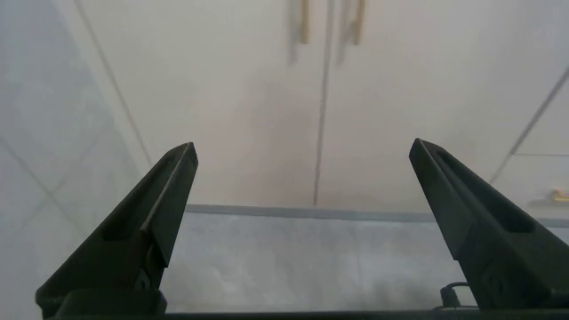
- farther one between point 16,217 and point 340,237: Point 340,237
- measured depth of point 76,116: 49.7 centimetres
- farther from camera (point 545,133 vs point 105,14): Point 545,133
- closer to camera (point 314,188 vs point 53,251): Point 53,251
